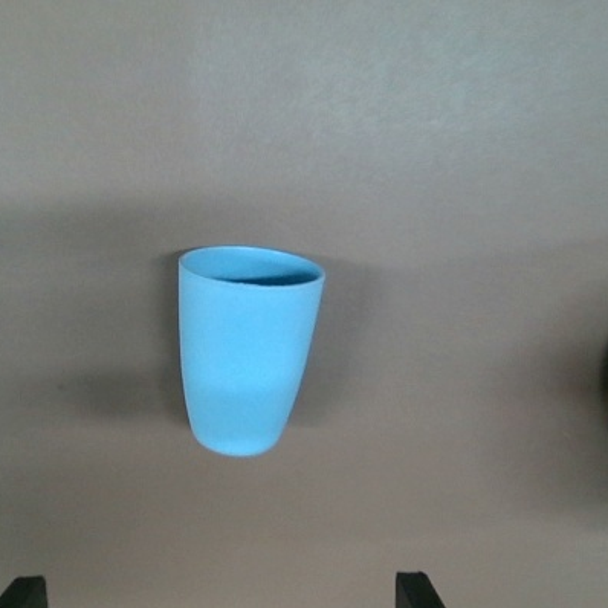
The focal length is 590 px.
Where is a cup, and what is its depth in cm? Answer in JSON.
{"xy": [245, 350], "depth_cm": 29.7}
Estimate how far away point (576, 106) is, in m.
0.315
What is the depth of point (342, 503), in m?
0.403
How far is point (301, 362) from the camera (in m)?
0.319
